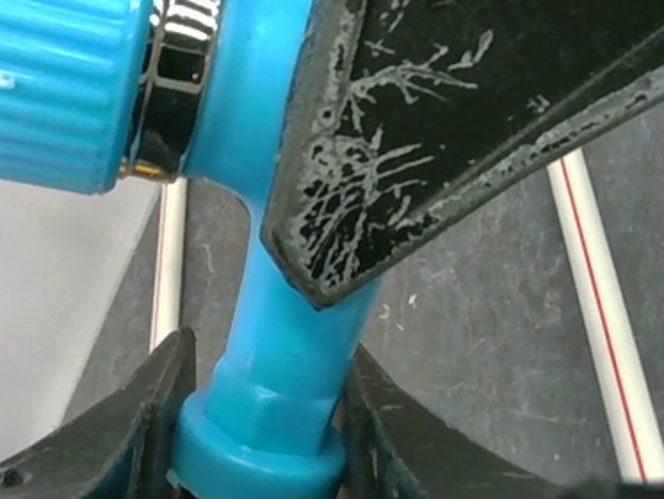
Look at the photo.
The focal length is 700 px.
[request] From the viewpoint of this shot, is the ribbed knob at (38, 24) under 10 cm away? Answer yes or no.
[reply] yes
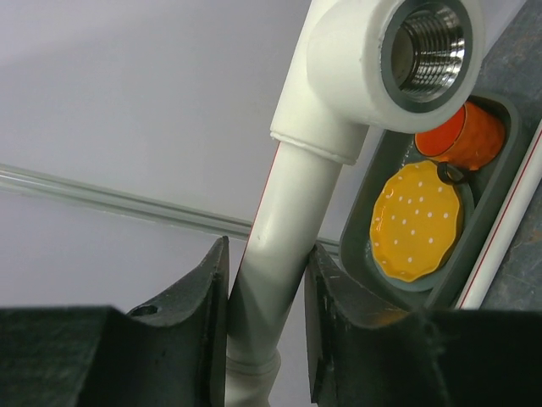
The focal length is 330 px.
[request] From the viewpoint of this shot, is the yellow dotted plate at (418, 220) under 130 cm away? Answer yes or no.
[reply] yes
